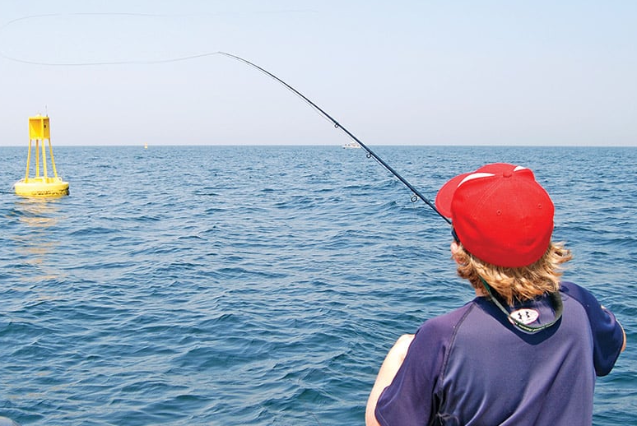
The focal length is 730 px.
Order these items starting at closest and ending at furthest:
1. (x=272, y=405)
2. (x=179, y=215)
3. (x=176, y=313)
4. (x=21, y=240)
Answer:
1. (x=272, y=405)
2. (x=176, y=313)
3. (x=21, y=240)
4. (x=179, y=215)

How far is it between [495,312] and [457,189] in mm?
300

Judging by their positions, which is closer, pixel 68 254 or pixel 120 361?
pixel 120 361

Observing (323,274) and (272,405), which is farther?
(323,274)

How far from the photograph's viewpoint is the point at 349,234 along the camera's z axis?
16.0 m

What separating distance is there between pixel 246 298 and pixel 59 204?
46.1 feet

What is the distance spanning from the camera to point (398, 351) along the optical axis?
1659 millimetres

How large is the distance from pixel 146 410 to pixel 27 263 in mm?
7562

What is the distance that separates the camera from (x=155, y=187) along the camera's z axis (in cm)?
3282

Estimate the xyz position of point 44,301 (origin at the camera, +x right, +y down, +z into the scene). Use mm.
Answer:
(-3769, 1217, 10029)

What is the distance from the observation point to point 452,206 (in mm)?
1652

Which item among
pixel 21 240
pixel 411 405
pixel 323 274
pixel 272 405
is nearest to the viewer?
pixel 411 405

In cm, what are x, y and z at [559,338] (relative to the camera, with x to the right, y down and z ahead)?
(51, 26, 153)

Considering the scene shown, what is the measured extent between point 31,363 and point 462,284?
648cm

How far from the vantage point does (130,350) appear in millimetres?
7910

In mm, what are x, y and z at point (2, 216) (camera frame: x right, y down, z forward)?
(-8378, 101, 19358)

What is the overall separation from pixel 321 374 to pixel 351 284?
396cm

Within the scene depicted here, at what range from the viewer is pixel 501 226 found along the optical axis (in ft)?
5.03

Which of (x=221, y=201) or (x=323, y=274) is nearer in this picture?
(x=323, y=274)

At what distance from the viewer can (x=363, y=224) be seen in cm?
1768

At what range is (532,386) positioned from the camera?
4.92 feet

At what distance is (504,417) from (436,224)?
1658 centimetres

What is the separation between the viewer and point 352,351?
7.77m
